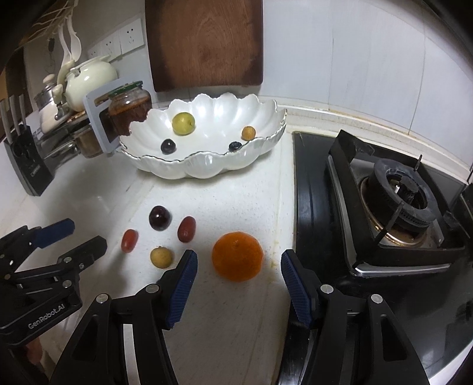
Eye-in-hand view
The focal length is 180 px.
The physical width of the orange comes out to 4.4 cm.
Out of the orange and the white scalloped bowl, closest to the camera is the orange.
